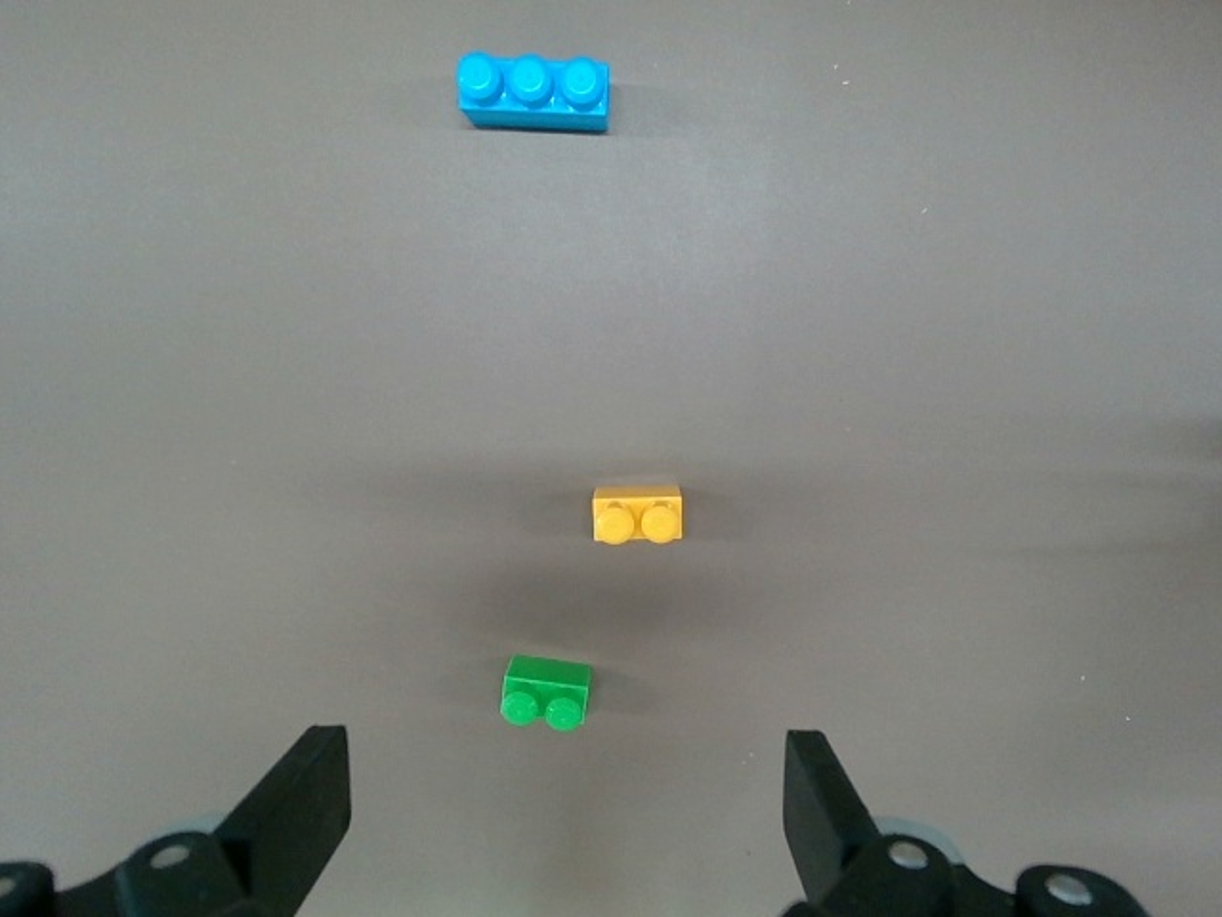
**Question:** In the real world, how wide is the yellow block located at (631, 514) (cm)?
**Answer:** About 3.6 centimeters, judging by the image.

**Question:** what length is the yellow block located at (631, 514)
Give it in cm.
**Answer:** Looks like 6.1 centimeters.

